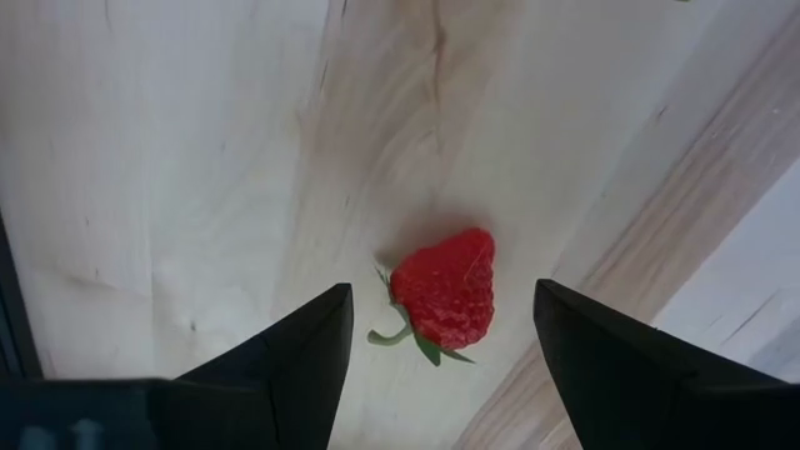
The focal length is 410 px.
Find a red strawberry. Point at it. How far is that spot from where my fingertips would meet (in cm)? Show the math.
Where the fingertips would meet: at (441, 300), depth ≈ 11.0 cm
Red strawberry: at (446, 290), depth ≈ 11.0 cm
Ahead = object depth − fingertip depth = 11.0 − 11.0 = 0.0 cm
Right of the fingertips ≈ 0.2 cm
Down from the fingertips ≈ -0.2 cm
Total distance = √(ahead² + right² + down²) = √(0.0² + 0.2² + (-0.2)²) = 0.3 cm
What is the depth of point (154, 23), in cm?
10.1
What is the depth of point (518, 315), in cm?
14.5
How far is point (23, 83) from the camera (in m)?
0.11
